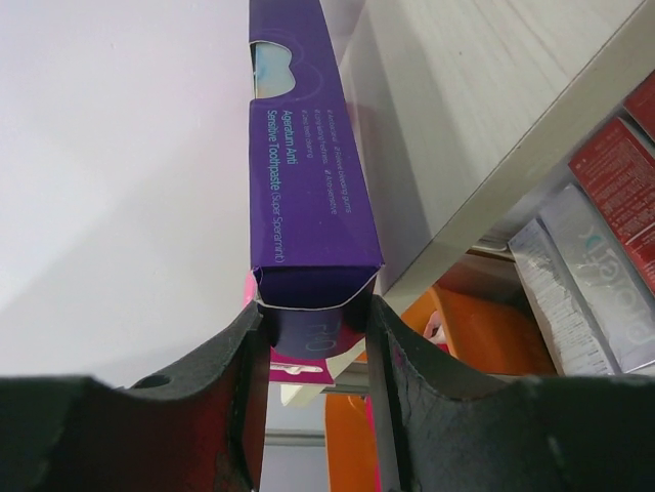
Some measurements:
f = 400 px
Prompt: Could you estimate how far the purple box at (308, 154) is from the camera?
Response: Around 0.136 m

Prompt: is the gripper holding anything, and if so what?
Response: yes, it's gripping the end of a purple toothpaste box.

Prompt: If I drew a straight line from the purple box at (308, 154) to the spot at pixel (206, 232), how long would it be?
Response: Around 0.316 m

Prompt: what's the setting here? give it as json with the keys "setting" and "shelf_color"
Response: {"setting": "shelves stocked with packaged items", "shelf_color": "off-white"}

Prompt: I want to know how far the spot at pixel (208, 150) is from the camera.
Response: Around 0.351 m

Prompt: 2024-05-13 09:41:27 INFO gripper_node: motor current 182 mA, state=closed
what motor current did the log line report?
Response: 182 mA

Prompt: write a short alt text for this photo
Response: a gripper holds a purple toothpaste box beside a pale shelf with other packages nearby.

